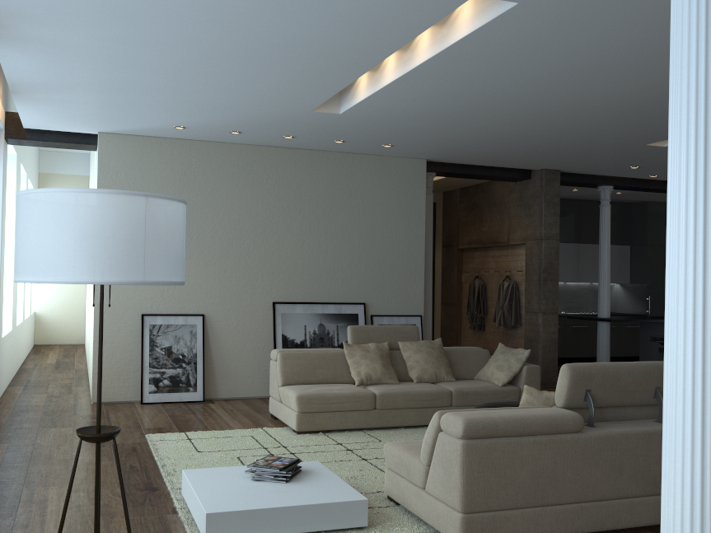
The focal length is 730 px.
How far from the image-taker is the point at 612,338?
13256mm

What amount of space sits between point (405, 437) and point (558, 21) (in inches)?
146

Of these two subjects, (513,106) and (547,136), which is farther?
(547,136)

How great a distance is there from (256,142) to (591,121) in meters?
3.68

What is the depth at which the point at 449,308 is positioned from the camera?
12480 millimetres

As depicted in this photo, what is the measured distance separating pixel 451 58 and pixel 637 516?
3.21m

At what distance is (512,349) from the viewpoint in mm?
7652

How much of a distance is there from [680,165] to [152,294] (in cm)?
706

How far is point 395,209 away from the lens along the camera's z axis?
365 inches

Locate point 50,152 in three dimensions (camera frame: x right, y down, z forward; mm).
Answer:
(-6210, -2316, 14717)

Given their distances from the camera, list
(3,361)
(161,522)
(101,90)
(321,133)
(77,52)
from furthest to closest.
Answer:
(3,361)
(321,133)
(101,90)
(77,52)
(161,522)

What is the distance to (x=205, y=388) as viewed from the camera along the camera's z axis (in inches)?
330

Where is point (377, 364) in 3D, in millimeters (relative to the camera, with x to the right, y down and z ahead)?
(217, 963, 7182)

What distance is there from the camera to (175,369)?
8142 millimetres

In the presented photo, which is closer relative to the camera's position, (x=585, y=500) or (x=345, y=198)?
(x=585, y=500)

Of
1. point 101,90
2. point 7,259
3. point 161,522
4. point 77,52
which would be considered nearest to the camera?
point 161,522

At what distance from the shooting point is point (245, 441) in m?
6.17

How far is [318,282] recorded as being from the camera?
350 inches

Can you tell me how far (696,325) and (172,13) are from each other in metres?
3.64

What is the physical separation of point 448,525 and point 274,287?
204 inches

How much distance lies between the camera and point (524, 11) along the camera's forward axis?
14.2 feet

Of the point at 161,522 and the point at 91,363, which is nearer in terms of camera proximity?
the point at 161,522

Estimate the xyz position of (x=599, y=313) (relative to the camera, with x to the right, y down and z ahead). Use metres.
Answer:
(3.63, 0.70, 10.98)
